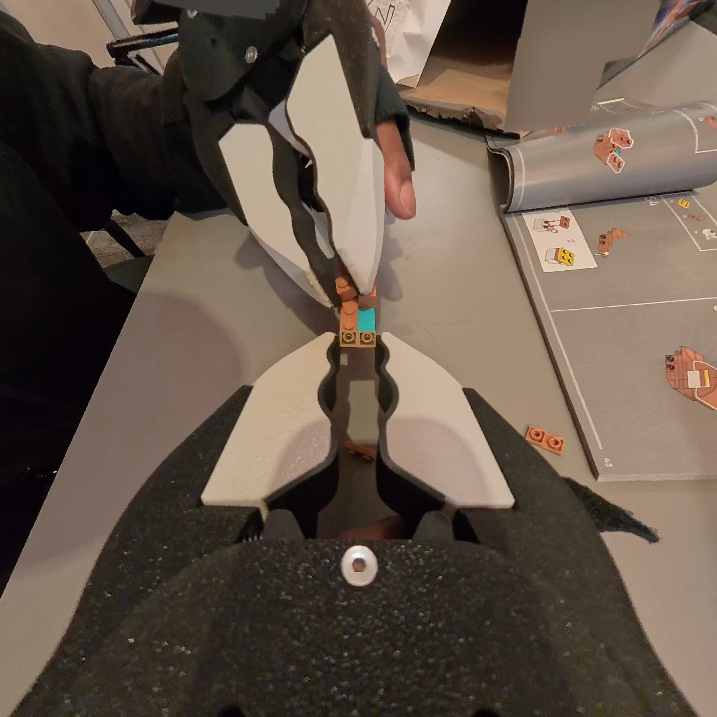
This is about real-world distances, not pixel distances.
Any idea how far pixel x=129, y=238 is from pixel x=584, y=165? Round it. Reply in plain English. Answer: A string stretched from pixel x=129, y=238 to pixel x=584, y=165 would measure 101 cm.
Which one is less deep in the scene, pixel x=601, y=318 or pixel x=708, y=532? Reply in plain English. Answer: The nearer to the camera, of pixel x=601, y=318 and pixel x=708, y=532, is pixel x=708, y=532.
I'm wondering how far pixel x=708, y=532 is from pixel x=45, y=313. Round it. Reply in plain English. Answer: The actual distance between pixel x=45, y=313 and pixel x=708, y=532 is close to 37 cm.
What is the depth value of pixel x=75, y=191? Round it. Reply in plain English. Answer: From the lens, pixel x=75, y=191 is about 27 cm away.
